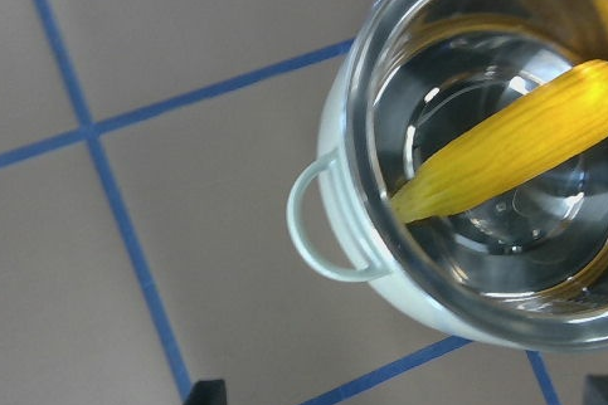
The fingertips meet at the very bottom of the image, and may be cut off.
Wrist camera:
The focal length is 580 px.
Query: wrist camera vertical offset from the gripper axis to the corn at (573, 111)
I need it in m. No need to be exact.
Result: The corn at (573, 111) is 0.08 m up.
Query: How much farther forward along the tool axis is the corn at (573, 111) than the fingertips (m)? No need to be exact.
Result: Approx. 0.20 m.
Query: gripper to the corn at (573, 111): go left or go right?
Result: Right, no doubt.
